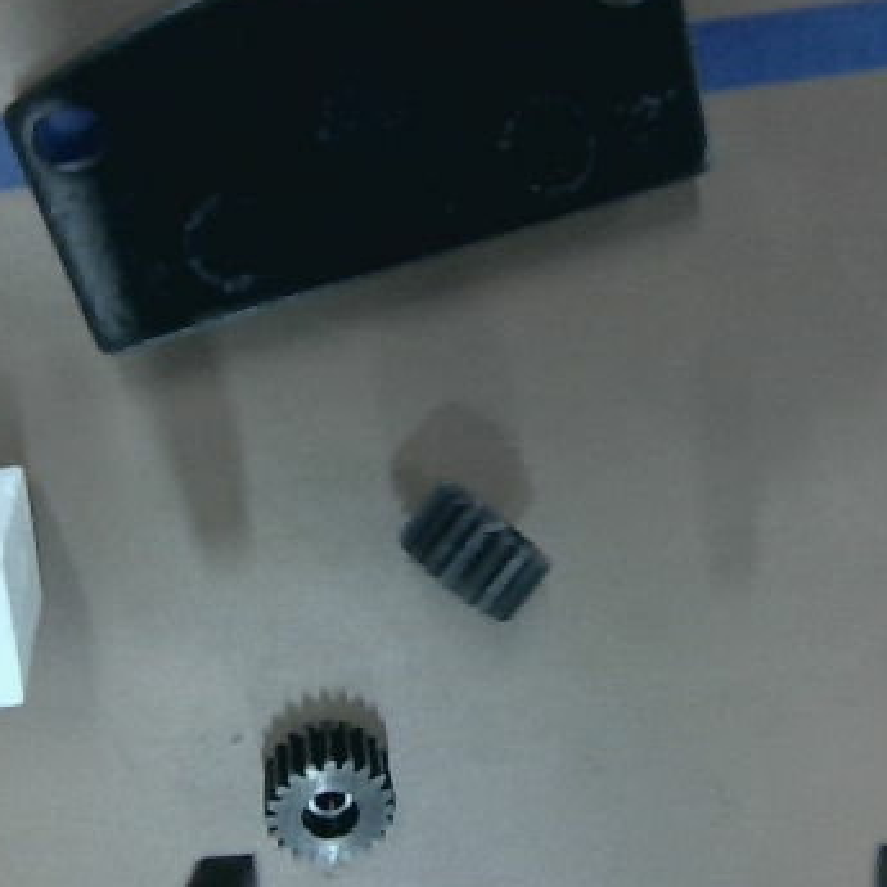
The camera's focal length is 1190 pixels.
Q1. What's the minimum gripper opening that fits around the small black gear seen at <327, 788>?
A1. 2.1 cm

